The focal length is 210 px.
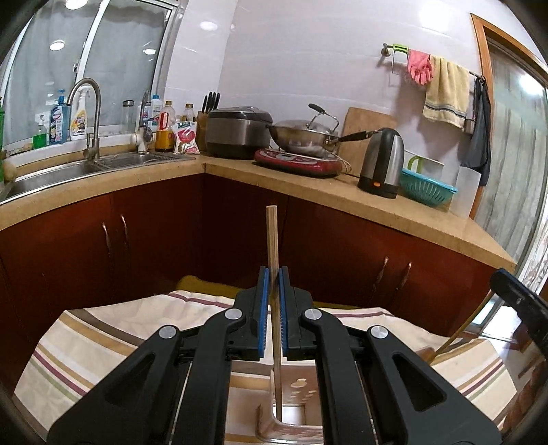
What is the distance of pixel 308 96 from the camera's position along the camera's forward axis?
1.035 metres

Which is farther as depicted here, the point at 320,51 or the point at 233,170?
the point at 320,51

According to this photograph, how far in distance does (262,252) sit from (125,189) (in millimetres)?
498

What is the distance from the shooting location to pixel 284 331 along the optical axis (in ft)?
0.236

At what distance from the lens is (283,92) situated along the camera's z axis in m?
1.094

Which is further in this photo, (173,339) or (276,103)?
(276,103)

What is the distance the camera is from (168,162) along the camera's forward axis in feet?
2.233

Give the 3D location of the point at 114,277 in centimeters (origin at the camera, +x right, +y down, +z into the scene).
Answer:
(-50.5, 17.8, 51.2)

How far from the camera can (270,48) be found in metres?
1.033

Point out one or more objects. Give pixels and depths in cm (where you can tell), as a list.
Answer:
- striped tablecloth (103,329)
- wooden chopstick (273,239): 11.9 cm
- pink perforated utensil holder (301,393): 17.6 cm

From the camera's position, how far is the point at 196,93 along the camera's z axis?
1.167m

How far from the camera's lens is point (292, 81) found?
3.447 ft

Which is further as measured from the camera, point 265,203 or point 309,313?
point 265,203

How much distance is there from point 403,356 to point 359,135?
68.8 centimetres

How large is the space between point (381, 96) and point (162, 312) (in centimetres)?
123.1

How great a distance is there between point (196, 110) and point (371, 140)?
100.6cm

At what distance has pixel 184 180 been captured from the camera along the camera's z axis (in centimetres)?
69.8

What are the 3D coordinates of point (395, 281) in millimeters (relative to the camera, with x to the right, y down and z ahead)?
(351, 174, 523)
